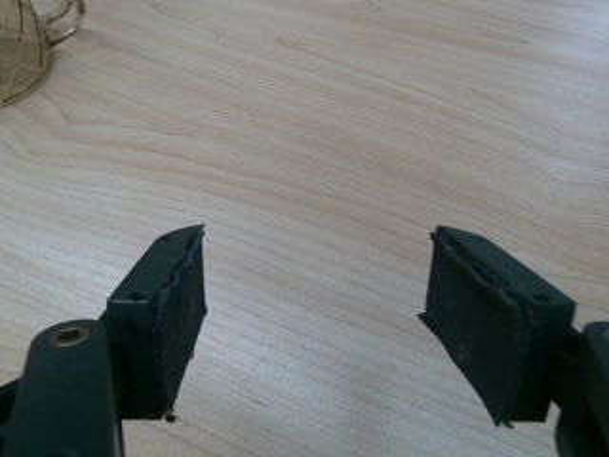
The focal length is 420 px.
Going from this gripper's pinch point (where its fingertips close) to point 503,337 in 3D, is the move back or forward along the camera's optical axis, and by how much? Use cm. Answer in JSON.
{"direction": "back", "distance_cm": 3.6}

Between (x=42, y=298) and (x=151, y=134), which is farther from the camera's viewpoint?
(x=151, y=134)

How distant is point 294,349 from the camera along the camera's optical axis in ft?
0.50

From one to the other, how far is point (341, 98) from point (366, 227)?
0.268 feet

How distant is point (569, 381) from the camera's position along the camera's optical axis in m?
0.07

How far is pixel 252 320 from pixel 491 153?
0.462 feet

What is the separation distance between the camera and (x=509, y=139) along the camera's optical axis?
21.1cm

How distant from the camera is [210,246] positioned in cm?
17.2

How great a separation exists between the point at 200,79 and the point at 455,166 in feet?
0.47

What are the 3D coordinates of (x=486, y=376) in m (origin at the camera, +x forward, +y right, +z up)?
(0.083, 0.035, -0.029)

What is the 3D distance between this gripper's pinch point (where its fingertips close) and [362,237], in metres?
0.07

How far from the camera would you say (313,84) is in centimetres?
22.8

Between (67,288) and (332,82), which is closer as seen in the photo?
(67,288)

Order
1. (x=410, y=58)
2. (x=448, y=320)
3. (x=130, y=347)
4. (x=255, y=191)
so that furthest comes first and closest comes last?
(x=410, y=58), (x=255, y=191), (x=448, y=320), (x=130, y=347)

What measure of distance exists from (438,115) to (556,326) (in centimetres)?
16.9

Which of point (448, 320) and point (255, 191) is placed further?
point (255, 191)

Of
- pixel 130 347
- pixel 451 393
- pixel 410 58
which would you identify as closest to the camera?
pixel 130 347

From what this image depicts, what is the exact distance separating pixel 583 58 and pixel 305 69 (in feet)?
0.53

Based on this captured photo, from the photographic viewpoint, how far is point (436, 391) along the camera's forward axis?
146mm

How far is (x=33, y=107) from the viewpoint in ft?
0.69

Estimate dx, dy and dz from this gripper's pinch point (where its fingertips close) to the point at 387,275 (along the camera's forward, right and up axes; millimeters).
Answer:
(56, 31, -12)

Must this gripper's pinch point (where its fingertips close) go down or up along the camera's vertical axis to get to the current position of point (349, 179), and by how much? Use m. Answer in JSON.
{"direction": "up", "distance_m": 0.029}

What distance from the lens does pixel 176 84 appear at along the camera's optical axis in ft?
0.74

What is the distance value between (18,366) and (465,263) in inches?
6.04

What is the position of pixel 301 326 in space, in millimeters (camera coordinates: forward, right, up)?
(156, -1, -37)

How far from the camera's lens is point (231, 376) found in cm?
14.5

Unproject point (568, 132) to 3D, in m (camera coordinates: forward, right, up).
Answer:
(0.215, 0.133, 0.049)
